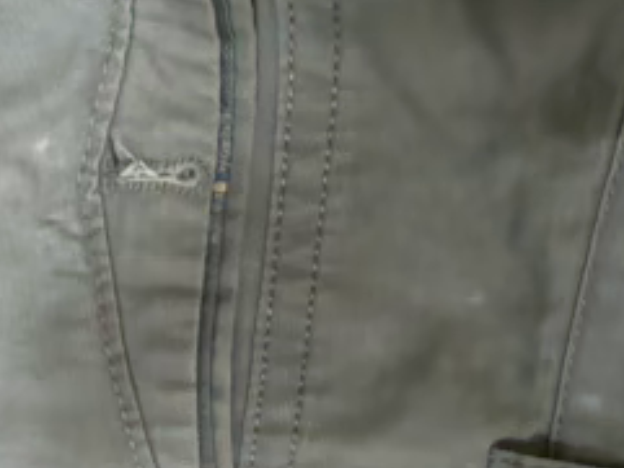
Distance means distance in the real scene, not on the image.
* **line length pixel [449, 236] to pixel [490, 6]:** 4.5 centimetres
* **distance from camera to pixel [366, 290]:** 17.9 centimetres
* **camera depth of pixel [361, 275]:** 17.8 centimetres
